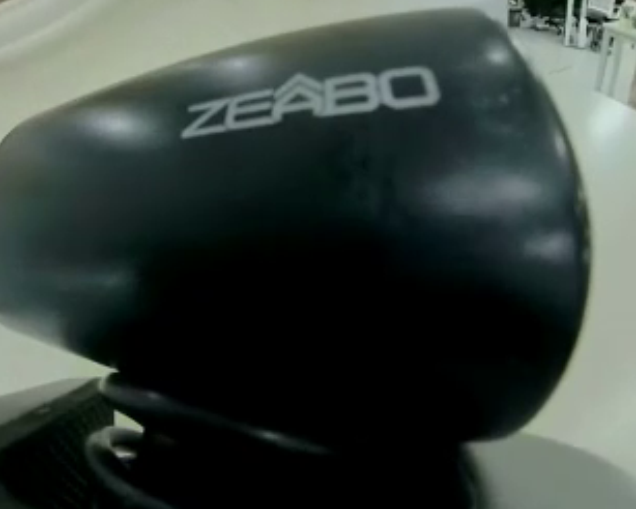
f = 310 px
is point column 100, row 9 behind point column 193, row 13 depth-wise
=> no
What distance separates point column 100, row 9 from point column 71, row 30? No need to be exact.
=> Just about 31 millimeters.
What depth does the camera see point column 83, row 73 at? No need to be exact.
=> Depth: 195 millimeters.
Depth to point column 19, row 17, please. No need to be exact.
=> Somewhere near 135 millimeters.
Point column 139, row 7: less than 100 millimeters from camera?
=> no
Give me the range from the camera to point column 17, row 67. No need to be exact.
=> I'd estimate 156 millimeters.
Estimate how far from the lens point column 71, row 30 is. No need to be exact.
=> Estimated at 167 millimeters.
